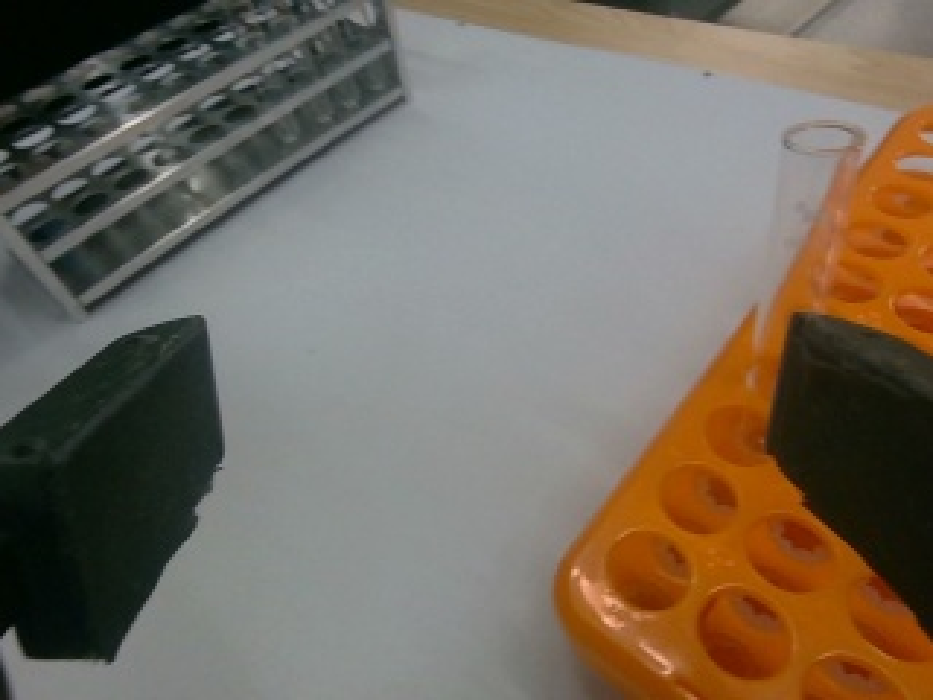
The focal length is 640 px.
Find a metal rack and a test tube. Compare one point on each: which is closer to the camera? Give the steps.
Metal rack: at (103, 164), depth ≈ 31.0 cm
Test tube: at (823, 141), depth ≈ 13.5 cm
Compare the depths: 13.5 < 31.0
Answer: test tube
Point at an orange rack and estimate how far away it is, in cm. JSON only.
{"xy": [721, 605], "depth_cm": 13.9}
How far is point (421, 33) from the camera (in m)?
0.48
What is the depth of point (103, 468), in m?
0.07
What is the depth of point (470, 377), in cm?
25.5
